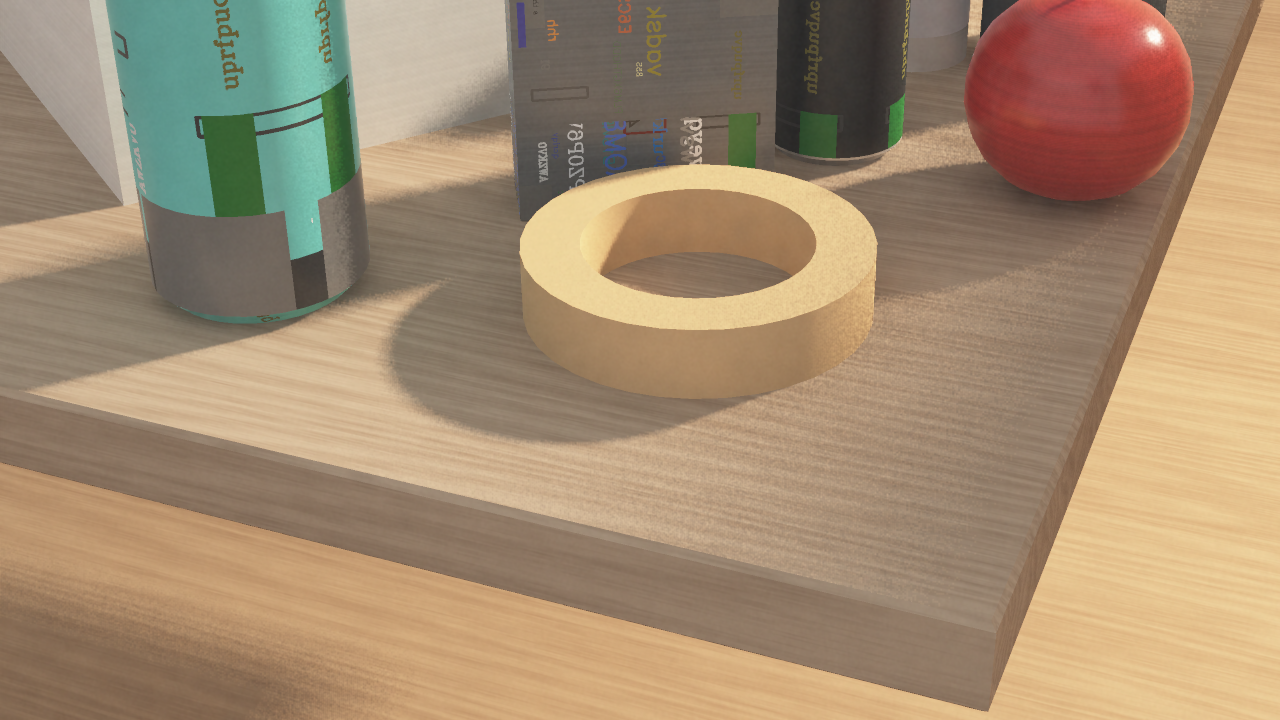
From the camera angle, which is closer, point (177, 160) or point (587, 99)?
point (177, 160)

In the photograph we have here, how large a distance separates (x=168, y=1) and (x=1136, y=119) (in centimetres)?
31.8

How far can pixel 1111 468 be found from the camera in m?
1.726

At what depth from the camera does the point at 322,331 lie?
0.618m

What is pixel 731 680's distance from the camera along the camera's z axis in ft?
4.874

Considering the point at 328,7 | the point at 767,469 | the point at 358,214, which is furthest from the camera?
the point at 358,214

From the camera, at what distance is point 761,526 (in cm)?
52.3

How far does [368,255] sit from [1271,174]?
1808 millimetres

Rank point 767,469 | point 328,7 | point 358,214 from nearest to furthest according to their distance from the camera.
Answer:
point 767,469 < point 328,7 < point 358,214

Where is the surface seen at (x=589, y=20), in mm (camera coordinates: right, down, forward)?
(-17, -114, 646)

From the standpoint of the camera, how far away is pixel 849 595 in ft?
1.638

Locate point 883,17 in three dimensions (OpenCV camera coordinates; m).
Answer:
(0.087, -0.123, 0.689)

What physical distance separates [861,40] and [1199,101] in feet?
0.533

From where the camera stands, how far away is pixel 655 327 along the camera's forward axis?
569mm

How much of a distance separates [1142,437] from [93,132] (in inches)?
49.61

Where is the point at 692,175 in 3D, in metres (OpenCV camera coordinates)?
(0.018, -0.063, 0.658)

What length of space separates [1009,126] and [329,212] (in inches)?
9.17

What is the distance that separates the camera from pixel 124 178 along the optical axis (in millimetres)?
694

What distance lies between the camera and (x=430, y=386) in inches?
23.15

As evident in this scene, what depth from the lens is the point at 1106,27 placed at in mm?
648

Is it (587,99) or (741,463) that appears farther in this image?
(587,99)

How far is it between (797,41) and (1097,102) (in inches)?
4.45

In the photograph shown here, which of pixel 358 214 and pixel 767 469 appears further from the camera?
pixel 358 214
